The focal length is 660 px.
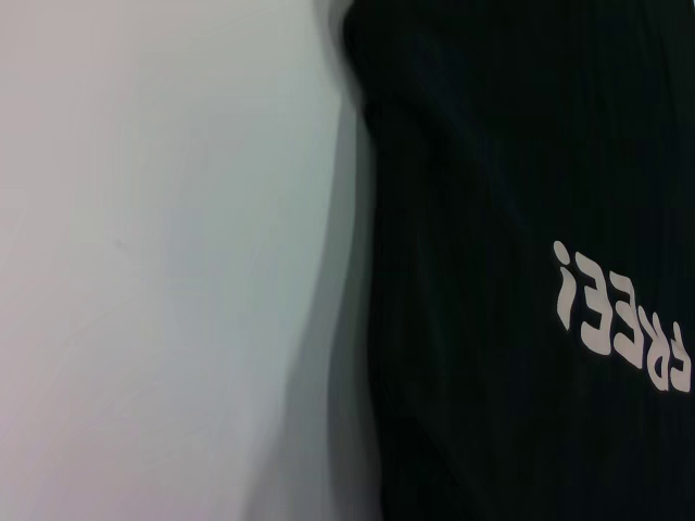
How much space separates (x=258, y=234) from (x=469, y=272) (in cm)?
9.9

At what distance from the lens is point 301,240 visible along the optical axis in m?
0.213

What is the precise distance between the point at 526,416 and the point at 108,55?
0.200 meters

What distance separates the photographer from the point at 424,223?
0.247m

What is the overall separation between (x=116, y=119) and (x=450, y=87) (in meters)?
0.148

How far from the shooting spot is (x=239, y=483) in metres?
0.173

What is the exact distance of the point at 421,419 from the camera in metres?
0.216

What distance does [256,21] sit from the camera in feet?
0.736

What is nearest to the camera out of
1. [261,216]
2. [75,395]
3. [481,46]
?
[75,395]

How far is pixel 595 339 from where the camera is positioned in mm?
338

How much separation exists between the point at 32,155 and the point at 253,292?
0.068m

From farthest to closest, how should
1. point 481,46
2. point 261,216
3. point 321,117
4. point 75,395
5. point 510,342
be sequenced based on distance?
point 481,46, point 510,342, point 321,117, point 261,216, point 75,395

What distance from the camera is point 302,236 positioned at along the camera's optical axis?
8.41 inches

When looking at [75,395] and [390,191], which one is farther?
[390,191]

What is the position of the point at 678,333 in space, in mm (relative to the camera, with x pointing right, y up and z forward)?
(218, -45, 432)

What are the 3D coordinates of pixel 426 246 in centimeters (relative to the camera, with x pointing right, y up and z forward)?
(3.2, 0.7, 24.4)

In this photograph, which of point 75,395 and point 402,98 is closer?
point 75,395

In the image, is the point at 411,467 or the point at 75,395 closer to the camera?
the point at 75,395

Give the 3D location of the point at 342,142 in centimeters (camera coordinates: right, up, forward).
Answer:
(0.1, 4.5, 24.1)

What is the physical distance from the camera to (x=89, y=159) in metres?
0.166

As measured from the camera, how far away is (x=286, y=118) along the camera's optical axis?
0.223 metres

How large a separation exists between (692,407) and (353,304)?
11.72 inches

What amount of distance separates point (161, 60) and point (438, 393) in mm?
137
